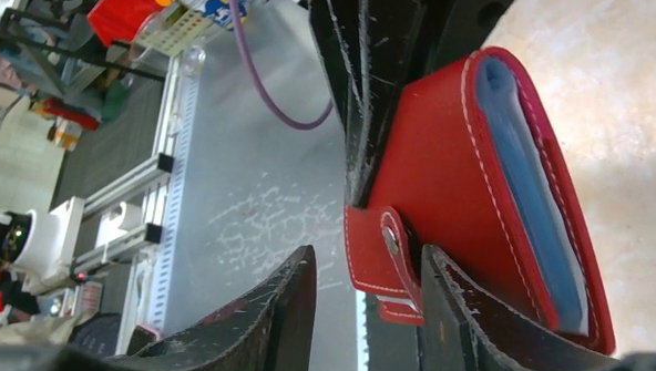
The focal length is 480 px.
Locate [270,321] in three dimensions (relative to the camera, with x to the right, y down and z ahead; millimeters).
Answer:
(-10, 25, 90)

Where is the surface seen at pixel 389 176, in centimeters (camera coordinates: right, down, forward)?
(2.0, -0.3, 15.3)

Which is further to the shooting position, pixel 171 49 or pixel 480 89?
pixel 171 49

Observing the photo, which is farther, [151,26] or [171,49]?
[171,49]

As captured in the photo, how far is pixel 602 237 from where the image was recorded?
31.3cm

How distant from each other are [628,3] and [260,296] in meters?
0.391

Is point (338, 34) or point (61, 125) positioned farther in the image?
point (61, 125)

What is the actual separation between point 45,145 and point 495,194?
5051mm

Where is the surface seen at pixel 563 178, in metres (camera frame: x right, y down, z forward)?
(0.055, -0.002, 0.106)

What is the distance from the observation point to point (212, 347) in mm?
76

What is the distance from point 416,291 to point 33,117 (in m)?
5.099

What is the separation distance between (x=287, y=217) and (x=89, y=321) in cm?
59.2

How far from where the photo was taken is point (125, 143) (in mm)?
3428

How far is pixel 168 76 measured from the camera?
0.941 meters

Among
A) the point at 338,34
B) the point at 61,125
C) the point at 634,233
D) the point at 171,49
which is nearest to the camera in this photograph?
the point at 338,34

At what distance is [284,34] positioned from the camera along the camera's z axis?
701 millimetres

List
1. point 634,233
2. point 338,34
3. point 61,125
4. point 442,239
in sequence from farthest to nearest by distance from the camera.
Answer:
point 61,125 > point 634,233 > point 338,34 > point 442,239

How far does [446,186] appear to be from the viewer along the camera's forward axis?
0.123 m

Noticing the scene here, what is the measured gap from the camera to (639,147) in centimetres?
31.3

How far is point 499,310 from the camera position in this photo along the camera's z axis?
0.091m

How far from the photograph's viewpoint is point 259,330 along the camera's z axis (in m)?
0.085

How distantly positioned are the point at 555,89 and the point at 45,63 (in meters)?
4.102

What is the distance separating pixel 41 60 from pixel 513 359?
4284 mm
